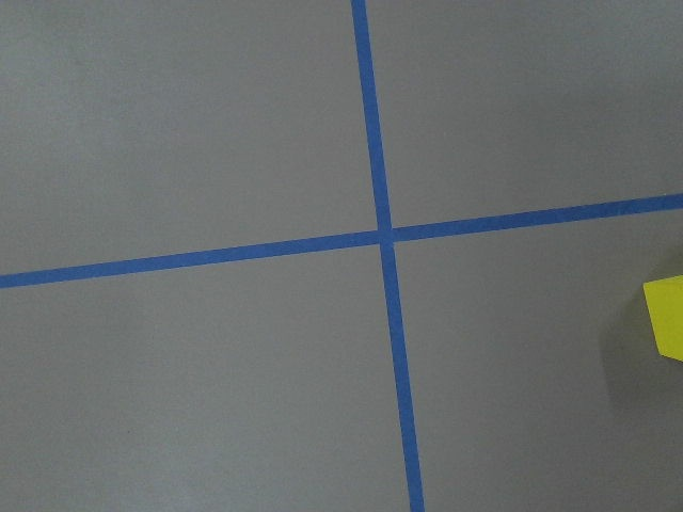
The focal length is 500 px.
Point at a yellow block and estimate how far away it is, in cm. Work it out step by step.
Location: (663, 317)
Edge pixels: (662, 278), (662, 355)
Span in pixels = 355 − 278 = 77 px
Real span ≈ 5.3 cm
Depth = focal length × real span / span in pixels = 500 × 5.3 / 77 = 34.4 cm
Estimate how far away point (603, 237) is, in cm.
34.0
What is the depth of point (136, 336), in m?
0.371
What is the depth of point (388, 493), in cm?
35.5
